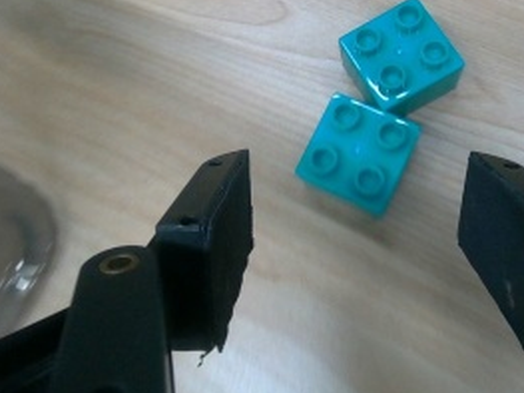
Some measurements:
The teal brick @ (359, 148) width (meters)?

Around 0.031m

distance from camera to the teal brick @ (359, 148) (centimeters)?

Around 14.1cm

